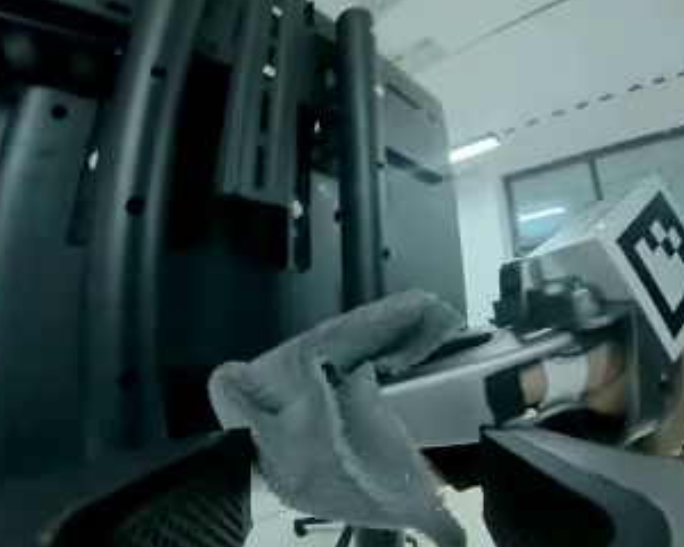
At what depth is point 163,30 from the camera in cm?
19.5

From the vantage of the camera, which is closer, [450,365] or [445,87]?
[450,365]

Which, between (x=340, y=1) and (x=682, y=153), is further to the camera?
(x=682, y=153)

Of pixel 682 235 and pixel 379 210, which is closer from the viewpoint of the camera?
pixel 682 235

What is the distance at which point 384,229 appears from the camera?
0.33m

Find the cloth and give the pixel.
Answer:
[336,422]

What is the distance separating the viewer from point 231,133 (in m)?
0.28

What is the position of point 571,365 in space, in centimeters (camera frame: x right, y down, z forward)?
(8.3, 3.5, 10.9)

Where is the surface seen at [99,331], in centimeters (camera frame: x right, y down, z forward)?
(-13.0, 3.1, 16.5)

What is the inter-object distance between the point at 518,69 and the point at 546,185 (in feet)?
4.96

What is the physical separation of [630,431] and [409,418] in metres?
0.09

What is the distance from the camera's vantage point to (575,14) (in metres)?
1.58

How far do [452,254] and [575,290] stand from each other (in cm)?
59.3

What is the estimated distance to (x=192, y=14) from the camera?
0.682ft

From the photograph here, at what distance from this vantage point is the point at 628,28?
159.5 centimetres

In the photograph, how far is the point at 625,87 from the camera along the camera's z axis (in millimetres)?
2230

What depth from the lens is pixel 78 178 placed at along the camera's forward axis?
23.8 centimetres

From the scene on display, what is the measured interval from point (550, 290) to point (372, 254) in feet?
0.65
